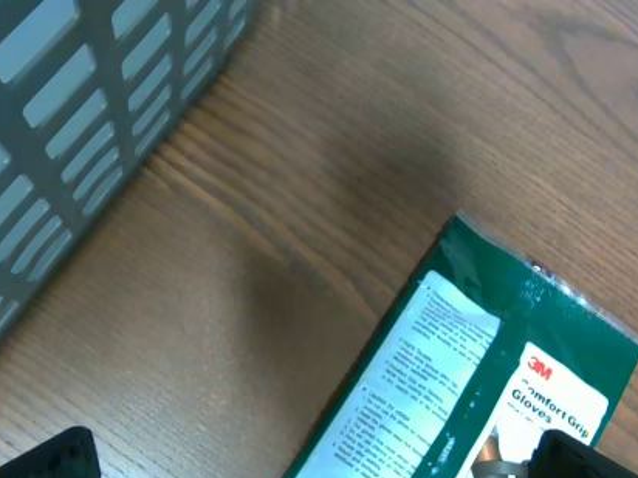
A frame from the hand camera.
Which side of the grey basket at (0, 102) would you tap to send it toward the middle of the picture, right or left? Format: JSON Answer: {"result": "left"}
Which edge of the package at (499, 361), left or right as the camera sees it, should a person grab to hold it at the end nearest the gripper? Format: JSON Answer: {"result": "left"}
